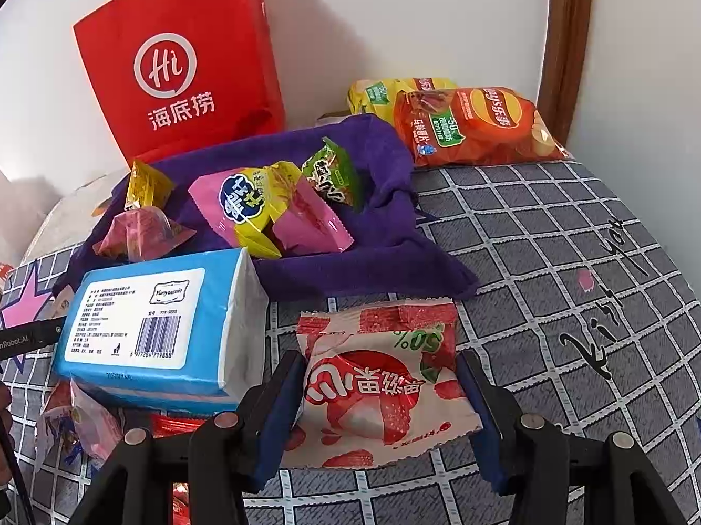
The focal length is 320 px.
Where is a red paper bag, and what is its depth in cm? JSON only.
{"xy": [184, 60], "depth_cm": 24.8}
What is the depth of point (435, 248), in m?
0.208
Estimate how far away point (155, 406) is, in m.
0.158
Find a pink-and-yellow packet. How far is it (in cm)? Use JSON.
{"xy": [268, 212], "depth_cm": 21.1}
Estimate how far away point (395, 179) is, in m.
0.250
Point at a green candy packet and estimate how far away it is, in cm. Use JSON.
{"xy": [331, 176], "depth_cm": 26.2}
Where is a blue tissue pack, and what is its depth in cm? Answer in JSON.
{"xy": [163, 323], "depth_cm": 14.6}
